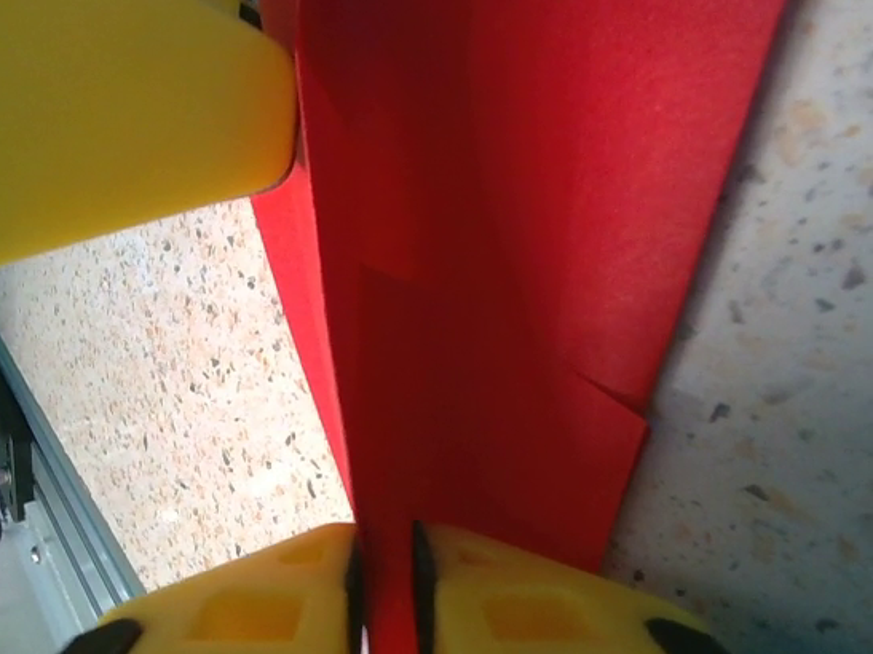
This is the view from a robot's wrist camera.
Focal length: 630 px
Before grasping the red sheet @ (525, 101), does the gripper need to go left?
no
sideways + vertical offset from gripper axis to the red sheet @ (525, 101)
1.6 cm right, then 6.3 cm up
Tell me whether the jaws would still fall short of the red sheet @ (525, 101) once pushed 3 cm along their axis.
no
